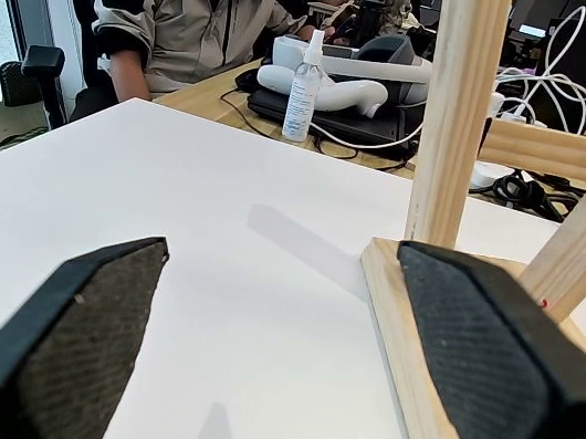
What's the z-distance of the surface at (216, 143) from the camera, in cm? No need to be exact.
44 centimetres.
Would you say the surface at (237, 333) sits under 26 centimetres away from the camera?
Yes.
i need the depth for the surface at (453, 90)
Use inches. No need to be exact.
7 inches.
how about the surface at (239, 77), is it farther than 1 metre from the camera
No.
